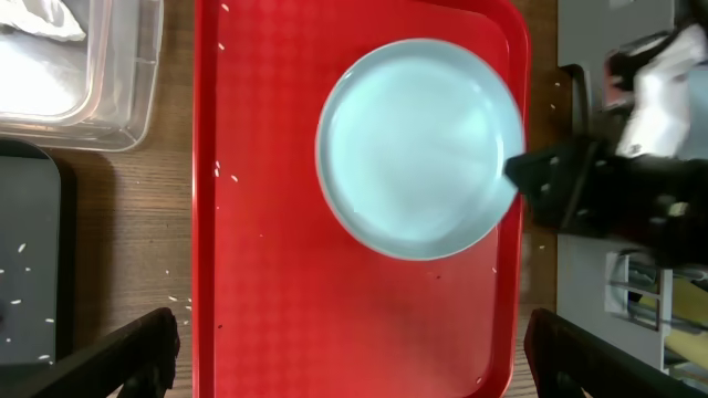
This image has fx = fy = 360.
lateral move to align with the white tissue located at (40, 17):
left: 20 cm
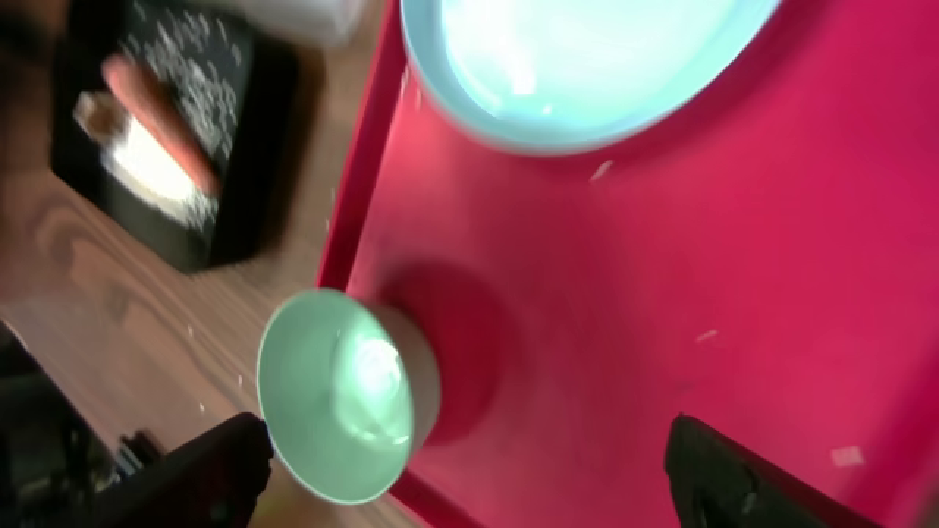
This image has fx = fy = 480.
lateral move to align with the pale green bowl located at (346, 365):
left: 8 cm
